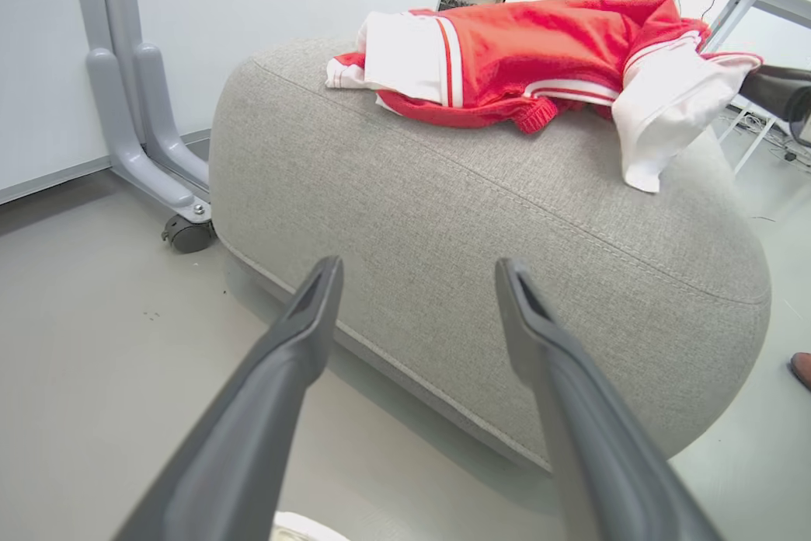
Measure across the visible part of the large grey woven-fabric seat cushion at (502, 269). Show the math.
Real size ≈ 52.1 cm
Opposite edges: (210, 197), (765, 334)
Size in the image = √((765 − 210)² + (334 − 197)²) = 572 px
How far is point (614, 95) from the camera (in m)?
0.304
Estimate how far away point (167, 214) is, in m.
0.622
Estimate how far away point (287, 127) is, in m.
0.338
